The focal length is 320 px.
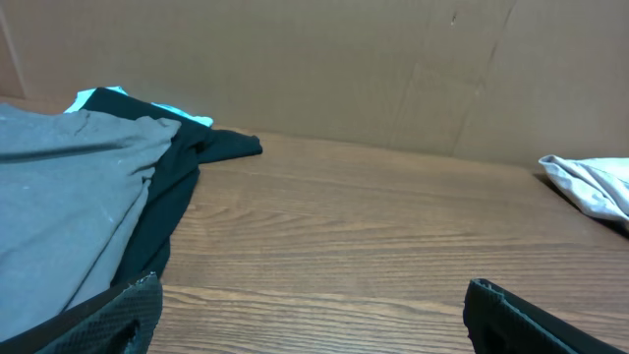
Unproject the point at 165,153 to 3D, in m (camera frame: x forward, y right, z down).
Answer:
(0.419, -0.198, -0.032)

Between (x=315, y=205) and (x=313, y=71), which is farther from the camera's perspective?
(x=313, y=71)

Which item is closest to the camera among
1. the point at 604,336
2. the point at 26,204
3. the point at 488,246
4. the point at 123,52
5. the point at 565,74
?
the point at 26,204

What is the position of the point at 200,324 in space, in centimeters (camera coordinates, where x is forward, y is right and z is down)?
(25.9, -9.5, 11.9)

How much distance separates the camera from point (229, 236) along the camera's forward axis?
0.352 metres

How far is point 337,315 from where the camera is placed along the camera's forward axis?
290 mm

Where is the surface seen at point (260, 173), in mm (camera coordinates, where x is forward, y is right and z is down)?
(478, -82, -7)

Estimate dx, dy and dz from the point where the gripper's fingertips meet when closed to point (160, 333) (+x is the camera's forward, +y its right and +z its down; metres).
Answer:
(0.151, -0.120, 0.087)

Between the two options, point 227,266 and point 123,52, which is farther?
point 123,52

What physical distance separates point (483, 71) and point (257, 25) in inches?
16.47

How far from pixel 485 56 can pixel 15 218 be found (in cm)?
68.7

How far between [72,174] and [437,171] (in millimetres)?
552

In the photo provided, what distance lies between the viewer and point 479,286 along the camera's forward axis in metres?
0.089

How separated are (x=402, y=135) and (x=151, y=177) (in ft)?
1.533

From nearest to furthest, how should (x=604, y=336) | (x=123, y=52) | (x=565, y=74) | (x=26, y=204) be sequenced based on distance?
(x=26, y=204), (x=604, y=336), (x=123, y=52), (x=565, y=74)

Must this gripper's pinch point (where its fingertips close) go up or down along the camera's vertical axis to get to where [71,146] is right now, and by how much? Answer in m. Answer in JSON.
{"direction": "up", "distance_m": 0.072}

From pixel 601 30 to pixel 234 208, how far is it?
28.17 inches

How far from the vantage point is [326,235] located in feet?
1.256

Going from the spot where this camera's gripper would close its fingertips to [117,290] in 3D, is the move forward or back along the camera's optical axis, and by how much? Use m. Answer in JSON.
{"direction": "back", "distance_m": 0.018}

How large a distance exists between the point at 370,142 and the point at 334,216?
27.4 cm

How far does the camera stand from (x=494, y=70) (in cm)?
59.6

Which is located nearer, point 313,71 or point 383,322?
point 383,322

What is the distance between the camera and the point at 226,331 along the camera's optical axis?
10.13 inches

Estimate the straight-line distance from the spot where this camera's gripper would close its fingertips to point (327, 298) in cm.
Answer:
22.4

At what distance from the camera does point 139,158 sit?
395 mm

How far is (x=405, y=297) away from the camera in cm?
32.1

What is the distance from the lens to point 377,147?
64.5 cm
